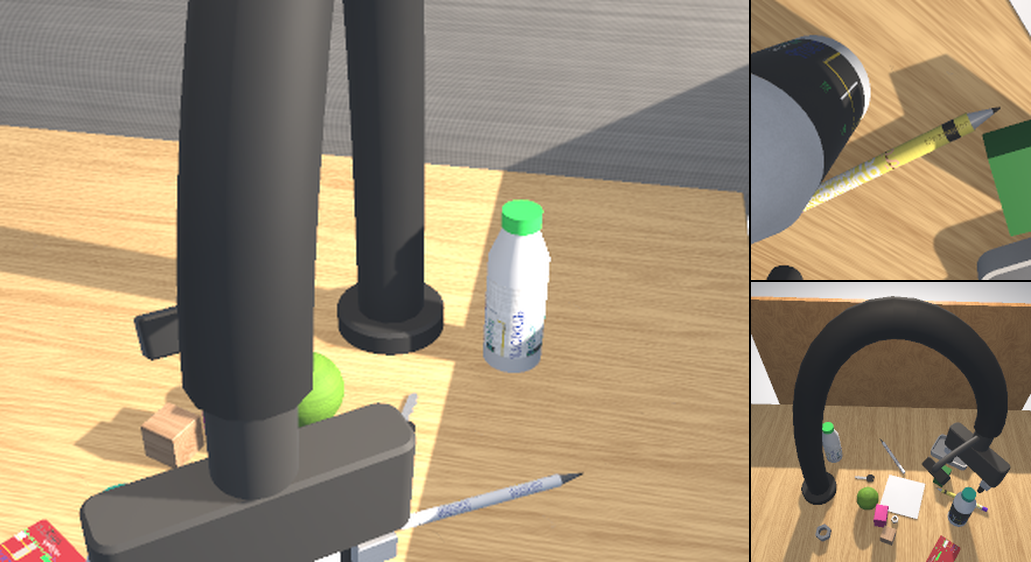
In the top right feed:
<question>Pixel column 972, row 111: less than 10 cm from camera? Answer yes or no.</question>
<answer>No</answer>
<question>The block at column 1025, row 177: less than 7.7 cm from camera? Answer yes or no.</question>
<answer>No</answer>
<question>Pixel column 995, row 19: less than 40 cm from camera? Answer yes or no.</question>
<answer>Yes</answer>
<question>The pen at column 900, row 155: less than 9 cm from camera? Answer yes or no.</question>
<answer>No</answer>
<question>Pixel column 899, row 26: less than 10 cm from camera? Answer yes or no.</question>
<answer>No</answer>
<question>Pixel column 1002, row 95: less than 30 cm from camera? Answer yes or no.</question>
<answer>Yes</answer>
